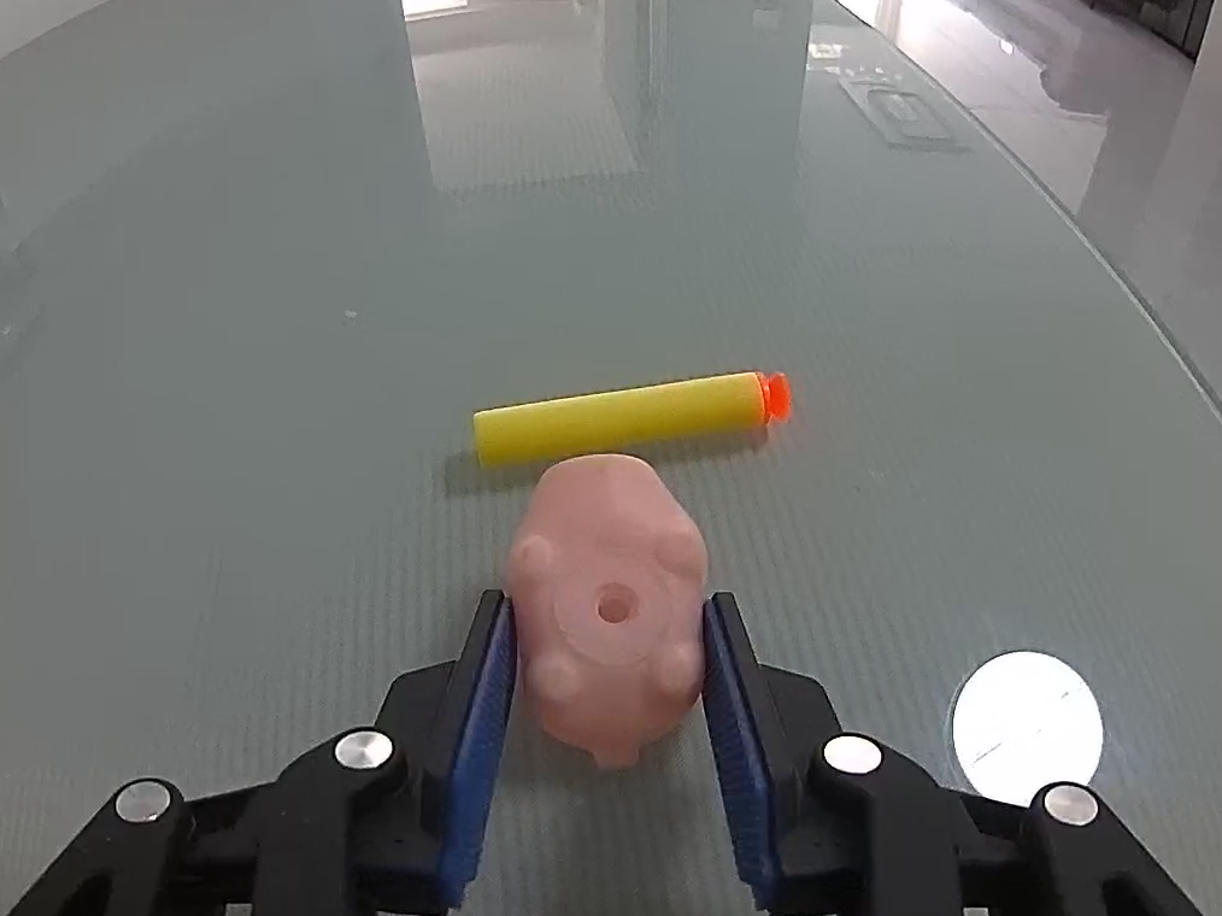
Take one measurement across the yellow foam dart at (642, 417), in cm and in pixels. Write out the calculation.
Physical span ~ 7.1 cm
Opposite edges: (473, 443), (790, 396)
Span in the image = sqrt((790 - 473)**2 + (443 - 396)**2) = 320 px
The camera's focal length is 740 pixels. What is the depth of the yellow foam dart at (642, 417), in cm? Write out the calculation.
Distance from the camera = focal length * physical span / span in the image = 740 * 7.1 / 320 = 16.4 cm
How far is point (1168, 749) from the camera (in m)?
0.111
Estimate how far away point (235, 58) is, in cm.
37.2
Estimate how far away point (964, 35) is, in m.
2.431
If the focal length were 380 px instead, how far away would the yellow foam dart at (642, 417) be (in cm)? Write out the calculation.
Distance from the camera = focal length * physical span / span in the image = 380 * 7.1 / 320 = 8.4 cm
